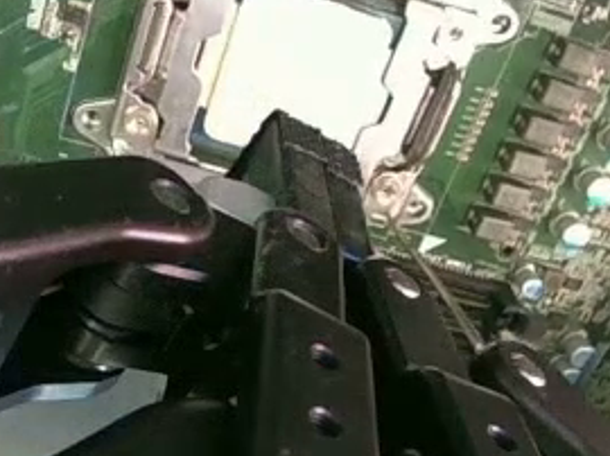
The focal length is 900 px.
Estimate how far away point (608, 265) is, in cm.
27.0
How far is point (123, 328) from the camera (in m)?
0.110
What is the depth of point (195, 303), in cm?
11.4
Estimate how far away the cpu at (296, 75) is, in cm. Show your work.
True span ≈ 4.7 cm
Opposite edges: (209, 54), (385, 97)
Span in the image = sqrt((385 - 209)^2 + (97 - 54)^2) = 181 px
Distance from the camera = focal length * true span / span in the image = 900 * 4.7 / 181 = 23.4 cm
